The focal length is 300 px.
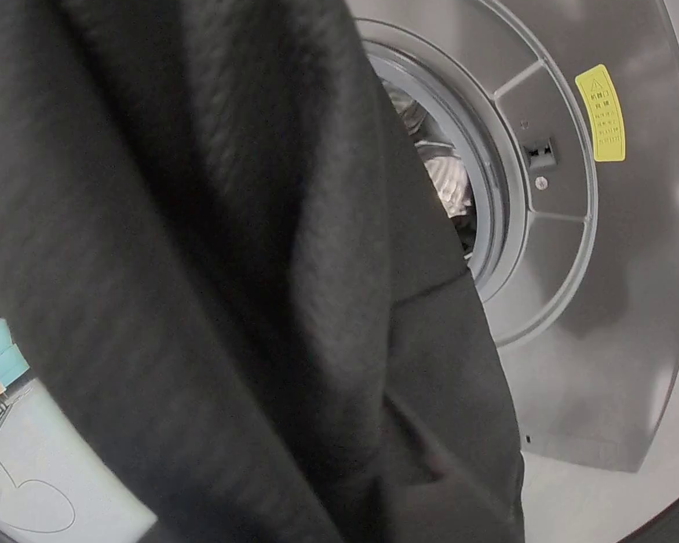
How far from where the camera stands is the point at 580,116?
131 mm

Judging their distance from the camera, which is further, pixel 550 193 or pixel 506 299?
pixel 506 299

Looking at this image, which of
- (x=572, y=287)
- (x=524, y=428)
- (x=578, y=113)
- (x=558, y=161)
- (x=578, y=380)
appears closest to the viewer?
(x=578, y=113)

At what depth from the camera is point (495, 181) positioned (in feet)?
0.654

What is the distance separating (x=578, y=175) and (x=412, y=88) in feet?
0.423

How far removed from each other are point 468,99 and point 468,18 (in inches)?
2.14

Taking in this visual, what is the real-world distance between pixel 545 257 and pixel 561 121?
0.348 ft

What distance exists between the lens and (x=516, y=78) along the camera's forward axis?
14.4cm

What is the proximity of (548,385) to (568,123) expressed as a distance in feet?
0.885

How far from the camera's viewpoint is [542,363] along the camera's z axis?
0.272m

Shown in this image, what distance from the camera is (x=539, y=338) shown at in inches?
10.10

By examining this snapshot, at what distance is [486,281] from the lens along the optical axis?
26.5cm

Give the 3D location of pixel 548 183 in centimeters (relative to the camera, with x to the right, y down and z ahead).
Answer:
(14.3, -5.3, 17.4)

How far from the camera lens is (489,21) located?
0.420 feet

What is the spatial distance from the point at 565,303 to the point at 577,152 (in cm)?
12.6

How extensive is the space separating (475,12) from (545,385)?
348mm

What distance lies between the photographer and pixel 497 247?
234mm

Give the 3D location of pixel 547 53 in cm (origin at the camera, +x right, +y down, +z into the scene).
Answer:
(12.0, -11.5, 12.0)

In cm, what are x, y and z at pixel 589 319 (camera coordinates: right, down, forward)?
(20.2, 4.7, 20.7)

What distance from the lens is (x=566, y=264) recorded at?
19.8cm

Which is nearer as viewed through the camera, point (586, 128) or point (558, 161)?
point (586, 128)

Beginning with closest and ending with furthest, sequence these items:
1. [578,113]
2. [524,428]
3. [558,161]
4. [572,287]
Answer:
[578,113] < [558,161] < [572,287] < [524,428]

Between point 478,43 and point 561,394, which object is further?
point 561,394
